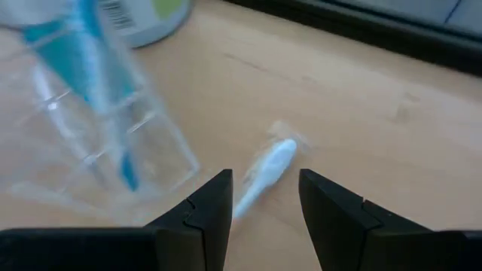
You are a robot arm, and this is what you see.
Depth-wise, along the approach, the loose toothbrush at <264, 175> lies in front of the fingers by 0.030 metres.
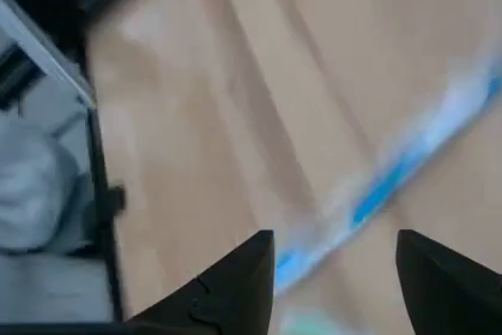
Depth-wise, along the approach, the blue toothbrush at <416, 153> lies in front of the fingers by 0.112 metres.
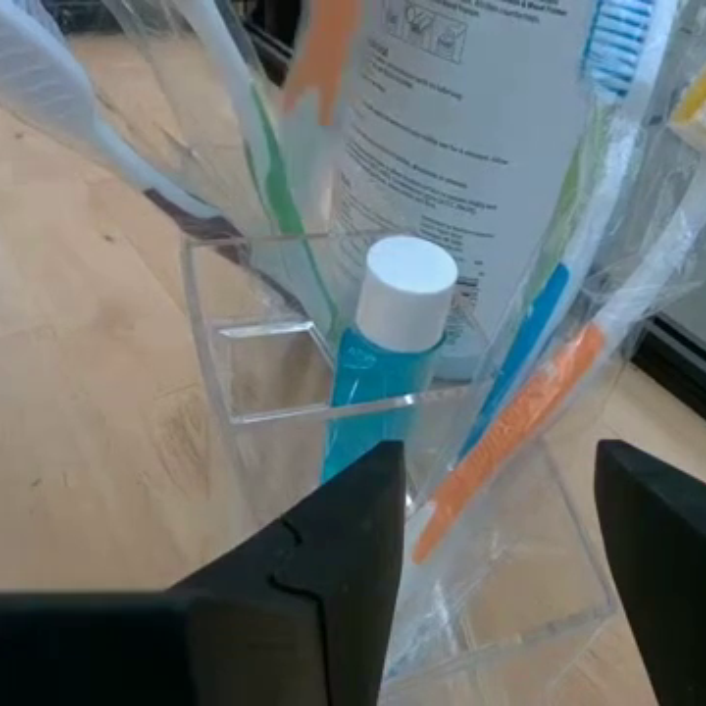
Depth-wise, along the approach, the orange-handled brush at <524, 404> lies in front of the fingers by 0.026 metres.
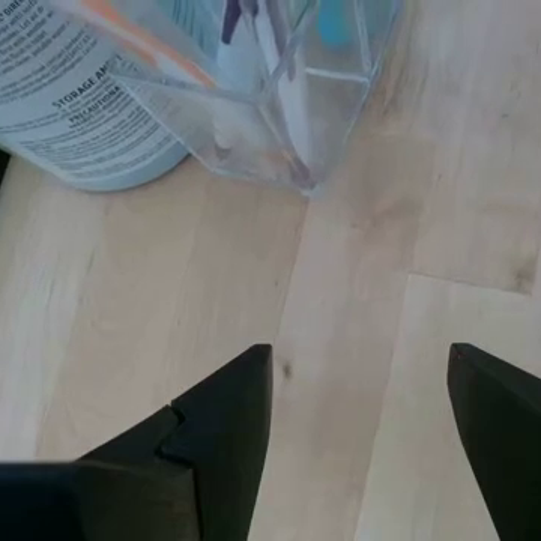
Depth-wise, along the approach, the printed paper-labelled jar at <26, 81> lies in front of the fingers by 0.061 metres.
